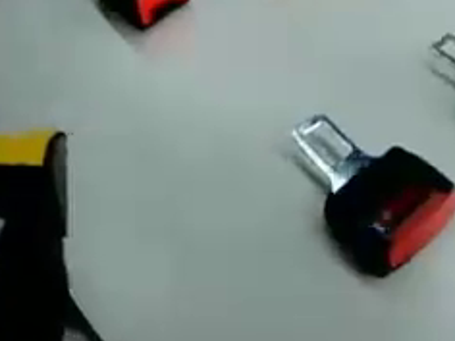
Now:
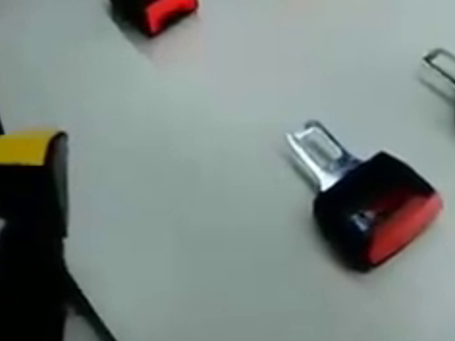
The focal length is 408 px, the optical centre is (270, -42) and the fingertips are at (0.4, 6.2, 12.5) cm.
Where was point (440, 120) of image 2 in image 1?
[451, 110]
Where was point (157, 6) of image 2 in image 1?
out of view
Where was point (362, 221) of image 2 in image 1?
[378, 222]
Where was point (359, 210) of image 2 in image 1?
[375, 211]
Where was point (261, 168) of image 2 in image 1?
[265, 166]
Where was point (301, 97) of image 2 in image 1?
[303, 87]
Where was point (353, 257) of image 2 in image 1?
[369, 260]
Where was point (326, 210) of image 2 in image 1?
[338, 211]
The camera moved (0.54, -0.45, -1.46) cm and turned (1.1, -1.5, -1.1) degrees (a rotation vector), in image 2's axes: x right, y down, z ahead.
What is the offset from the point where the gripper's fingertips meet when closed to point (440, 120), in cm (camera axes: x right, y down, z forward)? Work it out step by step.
Match in image 1: (451, 110)
Lens distortion: significant, but it mostly cancels in the depth
Corrected for the turn = (451, 110) rotated by (-1.1, 1.5, 1.1) degrees = (462, 125)
Shift in x = 462 - 440 = 22 px
Pixels from centre = 462 - 270 = 192 px
Depth = (focal length * move right - pixels from centre * move ahead) / shift = (408 * 0.54 - 192 * (-1.46)) / 22 = (220.32 - (-280.32)) / 22 = 500.64 / 22 = 22.8 cm
Right of the camera ~ 10.7 cm
Down from the camera ~ 10.2 cm
From the fingertips = (right, down, depth) - fingertips = (10.7, 10.2, 22.8) - (0.4, 6.2, 12.5) = (10.3, 4.0, 10.3) cm
Between the fingers? no
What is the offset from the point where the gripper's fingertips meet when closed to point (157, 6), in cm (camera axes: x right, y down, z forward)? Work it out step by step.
Match in image 1: out of view, so can't triangulate
Depth by eye ~ 28.3 cm
Right of the camera ~ -8.1 cm
Down from the camera ~ 3.5 cm
From the fingertips = (right, down, depth) - fingertips = (-8.1, 3.5, 28.3) - (0.4, 6.2, 12.5) = (-8.5, -2.7, 15.8) cm
Between the fingers? no
